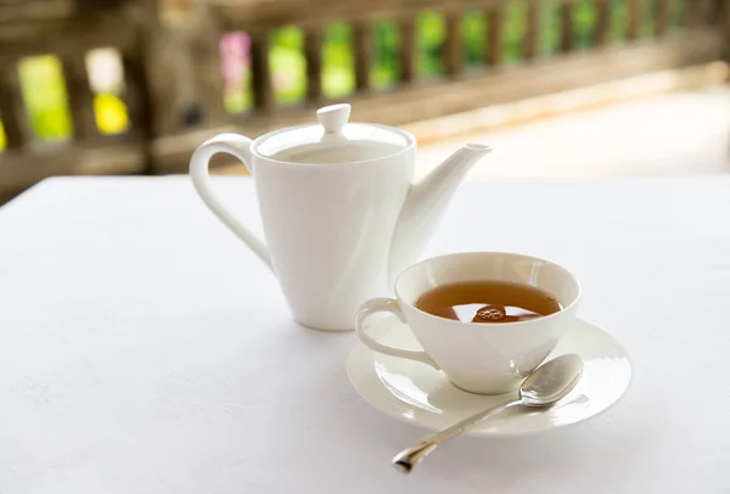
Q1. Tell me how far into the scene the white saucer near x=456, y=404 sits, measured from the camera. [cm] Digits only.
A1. 64.7

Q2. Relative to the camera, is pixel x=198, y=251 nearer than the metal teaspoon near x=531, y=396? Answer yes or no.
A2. No

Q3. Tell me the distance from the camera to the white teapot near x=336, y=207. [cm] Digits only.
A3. 71.1

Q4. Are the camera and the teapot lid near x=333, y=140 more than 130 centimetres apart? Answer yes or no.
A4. No

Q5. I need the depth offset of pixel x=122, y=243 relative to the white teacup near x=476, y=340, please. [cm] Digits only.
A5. 27.9

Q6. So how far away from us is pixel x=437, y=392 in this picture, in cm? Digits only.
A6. 65.8

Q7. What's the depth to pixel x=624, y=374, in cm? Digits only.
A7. 65.7

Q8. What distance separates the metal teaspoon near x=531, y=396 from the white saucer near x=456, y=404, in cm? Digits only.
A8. 4.0

